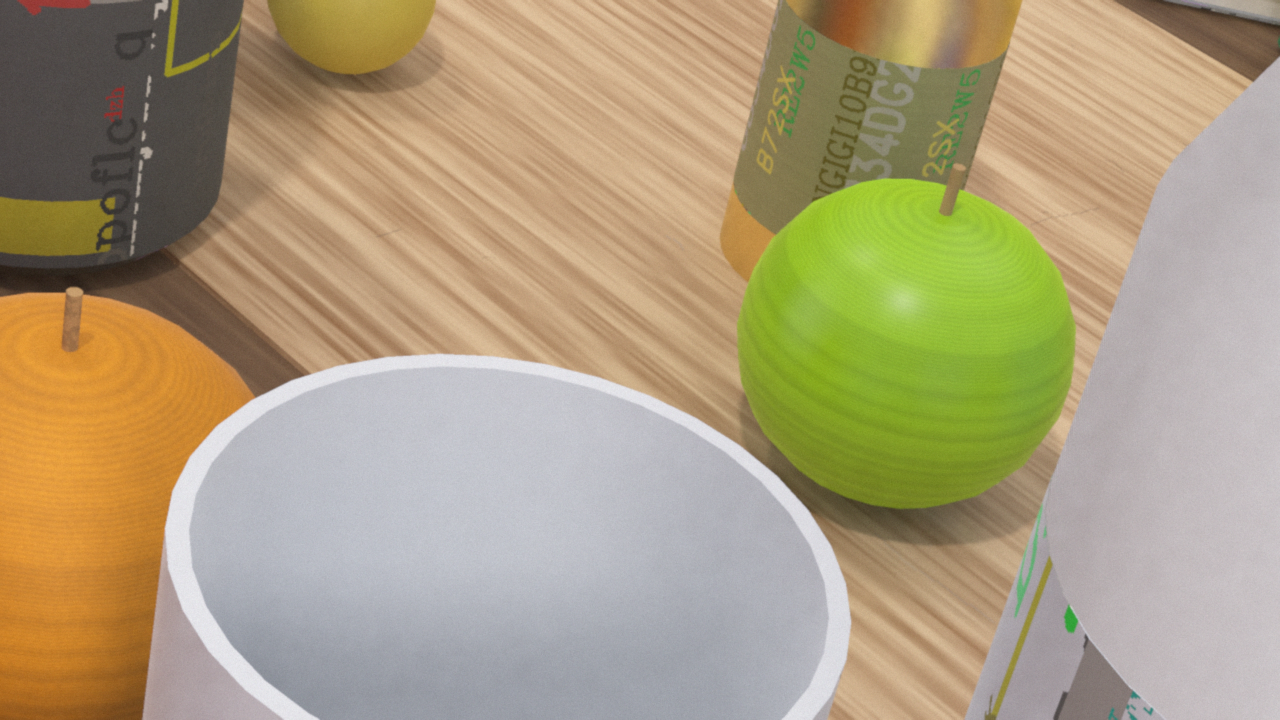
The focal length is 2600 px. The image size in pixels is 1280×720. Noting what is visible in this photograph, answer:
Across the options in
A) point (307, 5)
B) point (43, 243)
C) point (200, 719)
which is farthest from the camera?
point (307, 5)

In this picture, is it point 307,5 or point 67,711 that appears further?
point 307,5

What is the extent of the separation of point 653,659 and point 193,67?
178 millimetres

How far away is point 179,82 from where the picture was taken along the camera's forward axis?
0.509 metres

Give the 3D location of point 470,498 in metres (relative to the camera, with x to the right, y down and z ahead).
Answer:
(-0.025, 0.021, 0.390)

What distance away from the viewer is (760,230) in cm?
56.8

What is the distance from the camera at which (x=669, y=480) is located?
380 mm

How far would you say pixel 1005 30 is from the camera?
0.542m

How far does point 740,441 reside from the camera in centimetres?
52.5

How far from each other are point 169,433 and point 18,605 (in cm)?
3.4

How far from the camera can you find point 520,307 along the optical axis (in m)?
0.549

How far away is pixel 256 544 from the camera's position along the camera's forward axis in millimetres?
373

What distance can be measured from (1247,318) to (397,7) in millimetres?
390

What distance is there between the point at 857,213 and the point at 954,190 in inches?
0.74

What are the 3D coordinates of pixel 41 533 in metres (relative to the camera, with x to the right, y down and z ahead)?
(-0.087, 0.025, 0.376)

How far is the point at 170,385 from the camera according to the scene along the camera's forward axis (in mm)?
394

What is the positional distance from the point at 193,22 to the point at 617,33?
178mm

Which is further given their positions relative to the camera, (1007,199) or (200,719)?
(1007,199)

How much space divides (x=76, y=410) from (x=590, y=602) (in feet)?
0.270

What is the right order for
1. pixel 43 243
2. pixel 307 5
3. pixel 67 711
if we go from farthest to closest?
1. pixel 307 5
2. pixel 43 243
3. pixel 67 711

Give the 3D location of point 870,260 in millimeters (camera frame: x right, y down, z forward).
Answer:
(43, -18, 483)

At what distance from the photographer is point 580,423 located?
38.1cm

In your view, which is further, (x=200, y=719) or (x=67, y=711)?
(x=67, y=711)
